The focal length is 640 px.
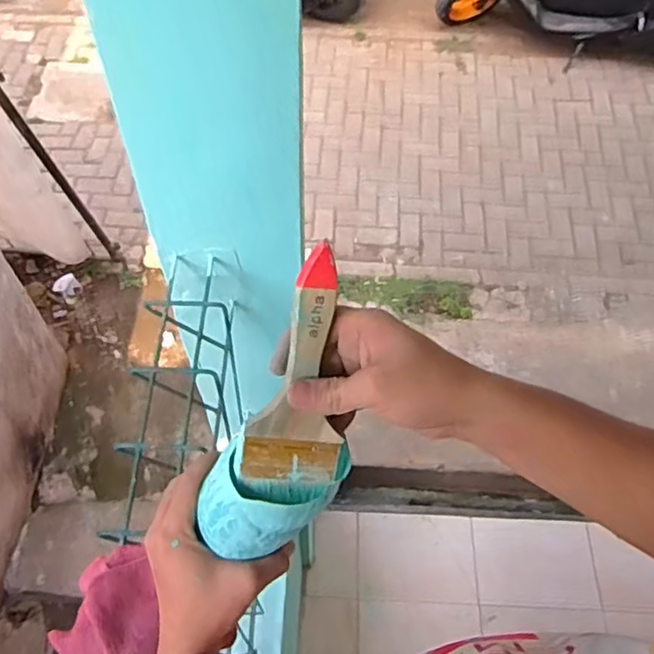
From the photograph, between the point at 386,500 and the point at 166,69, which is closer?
the point at 166,69

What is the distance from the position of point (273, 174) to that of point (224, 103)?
11.7cm

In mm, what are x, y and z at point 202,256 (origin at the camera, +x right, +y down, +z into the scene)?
(-169, -94, 875)

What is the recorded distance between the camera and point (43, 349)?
2689 millimetres

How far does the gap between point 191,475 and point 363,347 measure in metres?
0.164

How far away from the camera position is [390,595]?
2193 mm

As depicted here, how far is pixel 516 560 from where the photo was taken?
2256 mm

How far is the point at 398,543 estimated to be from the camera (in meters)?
2.289

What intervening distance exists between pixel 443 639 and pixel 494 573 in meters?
0.297

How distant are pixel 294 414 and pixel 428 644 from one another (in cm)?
204.3

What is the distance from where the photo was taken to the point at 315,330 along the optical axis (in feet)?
1.276

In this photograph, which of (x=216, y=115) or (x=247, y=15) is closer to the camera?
(x=247, y=15)

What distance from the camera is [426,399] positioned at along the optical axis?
0.373 m

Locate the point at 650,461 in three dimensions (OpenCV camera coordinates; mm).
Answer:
(190, 80, 381)

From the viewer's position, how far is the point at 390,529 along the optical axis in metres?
2.305

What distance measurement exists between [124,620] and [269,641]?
102.3cm

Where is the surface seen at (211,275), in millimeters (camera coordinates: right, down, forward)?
(-159, -68, 887)

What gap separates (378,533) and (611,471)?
79.71 inches

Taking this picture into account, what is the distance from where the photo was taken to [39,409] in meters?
2.643

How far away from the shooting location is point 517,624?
2.125 meters

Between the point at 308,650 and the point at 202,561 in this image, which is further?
the point at 308,650

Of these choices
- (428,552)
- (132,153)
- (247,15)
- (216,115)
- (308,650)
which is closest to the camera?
(247,15)

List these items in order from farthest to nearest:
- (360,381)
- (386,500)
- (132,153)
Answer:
(386,500)
(132,153)
(360,381)
